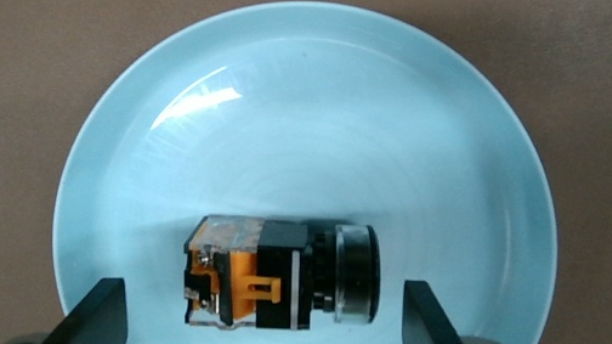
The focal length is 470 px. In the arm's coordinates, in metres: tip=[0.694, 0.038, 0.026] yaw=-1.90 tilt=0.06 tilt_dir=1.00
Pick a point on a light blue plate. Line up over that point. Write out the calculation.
Light blue plate: pixel (302, 62)
Where the gripper would land: (264, 306)
Gap right in the image ~ 0.014 m
Gap up in the image ~ 0.085 m
Image right, in the arm's axes = (cos(yaw), sin(yaw)) = (cos(-1.90), sin(-1.90)) = (-0.323, -0.946)
Image up, in the arm's axes = (-sin(yaw), cos(yaw)) = (0.946, -0.323)
Move = gap right * image right + gap up * image up = 0.014 * (-0.323, -0.946) + 0.085 * (0.946, -0.323) = (0.076, -0.041) m
Goal = tip + move = (0.694, 0.038) + (0.076, -0.041) = (0.770, -0.003) m
Length of the move = sqrt(0.076**2 + (-0.041)**2) = 0.086 m
Lined up before moving (within 0.02 m)? 0.086 >= 0.02, so no
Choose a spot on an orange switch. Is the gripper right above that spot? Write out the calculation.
Orange switch: pixel (278, 271)
Where the gripper would land: (264, 306)
Gap right in the image ~ 0.006 m
Gap up in the image ~ 0.015 m
Image right, in the arm's axes = (cos(yaw), sin(yaw)) = (cos(-1.90), sin(-1.90)) = (-0.323, -0.946)
Image up, in the arm's axes = (-sin(yaw), cos(yaw)) = (0.946, -0.323)
Move = gap right * image right + gap up * image up = 0.006 * (-0.323, -0.946) + 0.015 * (0.946, -0.323) = (0.012, -0.011) m
Goal = tip + move = (0.694, 0.038) + (0.012, -0.011) = (0.706, 0.027) m
Length of the move = sqrt(0.012**2 + (-0.011)**2) = 0.016 m
Lined up (within 0.02 m)? 0.016 < 0.02, so yes
